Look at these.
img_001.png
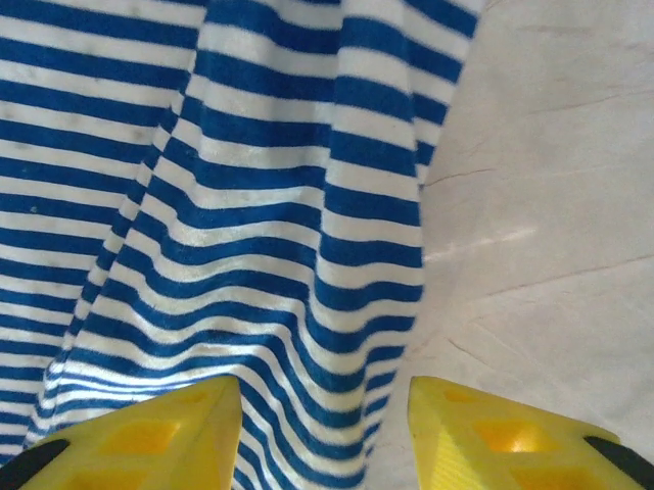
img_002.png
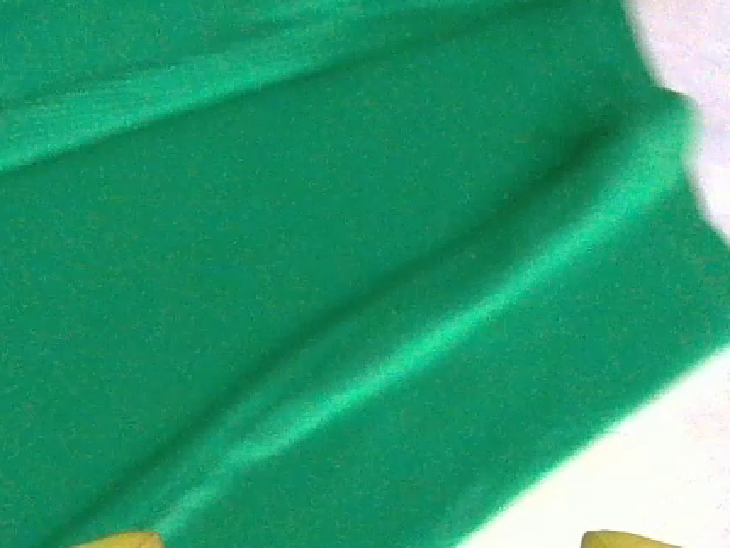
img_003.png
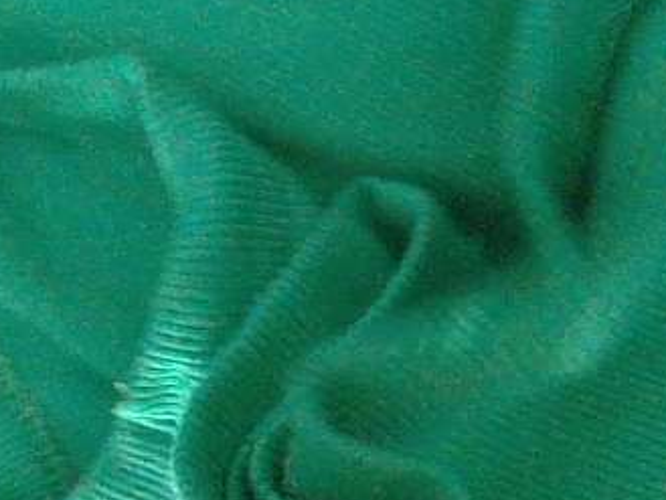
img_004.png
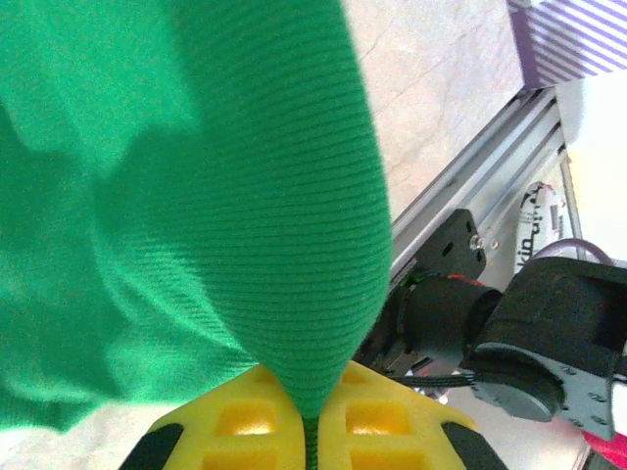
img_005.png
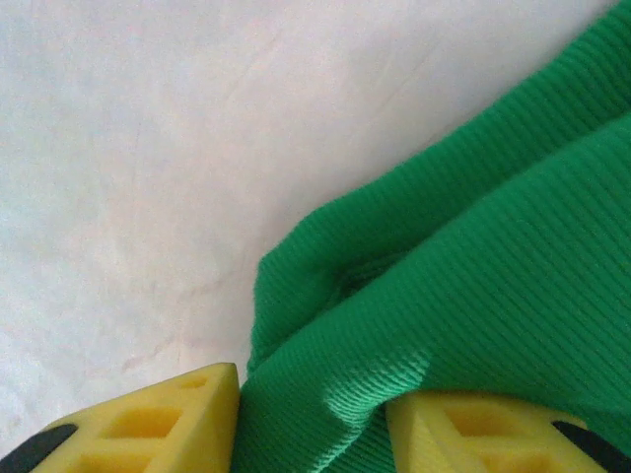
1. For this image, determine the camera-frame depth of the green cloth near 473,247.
6.6 cm
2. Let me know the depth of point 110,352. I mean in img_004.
16.6 cm
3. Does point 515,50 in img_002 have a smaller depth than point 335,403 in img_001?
No
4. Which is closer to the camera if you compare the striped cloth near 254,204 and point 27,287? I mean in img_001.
The striped cloth near 254,204
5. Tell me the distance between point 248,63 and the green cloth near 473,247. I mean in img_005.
5.9 cm
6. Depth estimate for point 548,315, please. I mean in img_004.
20.0 cm
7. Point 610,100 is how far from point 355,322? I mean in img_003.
4.5 cm
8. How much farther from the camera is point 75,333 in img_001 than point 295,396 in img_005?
3.4 cm
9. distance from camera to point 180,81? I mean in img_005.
8.7 cm
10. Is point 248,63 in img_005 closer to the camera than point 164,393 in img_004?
Yes
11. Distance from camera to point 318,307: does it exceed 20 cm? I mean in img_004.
No
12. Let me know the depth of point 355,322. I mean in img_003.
10.3 cm
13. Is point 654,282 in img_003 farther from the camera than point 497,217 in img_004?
No
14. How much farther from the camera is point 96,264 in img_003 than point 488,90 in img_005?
4.2 cm
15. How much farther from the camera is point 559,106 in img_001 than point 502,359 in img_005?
3.5 cm
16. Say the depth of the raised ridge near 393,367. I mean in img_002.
18.4 cm
